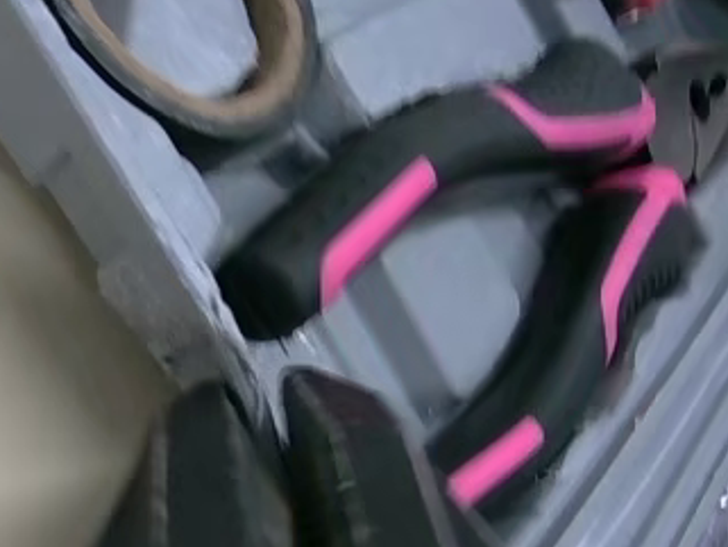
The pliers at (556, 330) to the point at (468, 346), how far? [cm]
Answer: About 1.6 centimetres.
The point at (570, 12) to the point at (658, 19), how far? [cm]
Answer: About 3.7 centimetres.
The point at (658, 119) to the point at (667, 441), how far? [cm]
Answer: About 6.4 centimetres.
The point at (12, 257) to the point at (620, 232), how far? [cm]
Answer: About 9.8 centimetres.
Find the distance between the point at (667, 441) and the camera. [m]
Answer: About 0.148 metres.
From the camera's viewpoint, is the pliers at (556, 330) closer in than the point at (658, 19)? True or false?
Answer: True.
